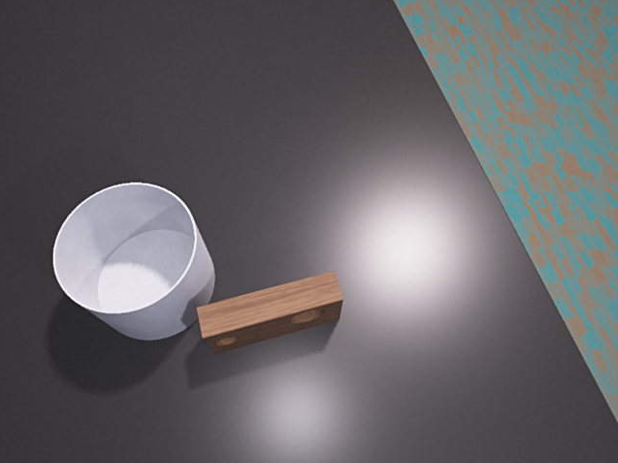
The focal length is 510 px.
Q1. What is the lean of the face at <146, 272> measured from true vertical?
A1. 90 deg

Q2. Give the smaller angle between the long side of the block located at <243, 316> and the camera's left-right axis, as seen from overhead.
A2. 16 deg

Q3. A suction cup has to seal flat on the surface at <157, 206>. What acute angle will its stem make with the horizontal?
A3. 0 deg

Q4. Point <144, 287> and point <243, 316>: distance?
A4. 140 mm

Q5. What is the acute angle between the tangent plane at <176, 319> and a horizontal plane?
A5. 89 deg

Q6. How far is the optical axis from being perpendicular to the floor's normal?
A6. 65 deg

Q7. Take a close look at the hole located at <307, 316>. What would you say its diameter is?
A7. 33 mm

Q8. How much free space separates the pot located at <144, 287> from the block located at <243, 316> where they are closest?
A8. 15 mm

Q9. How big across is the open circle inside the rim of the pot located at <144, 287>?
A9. 121 mm

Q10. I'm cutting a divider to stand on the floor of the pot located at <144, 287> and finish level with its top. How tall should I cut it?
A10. 96 mm

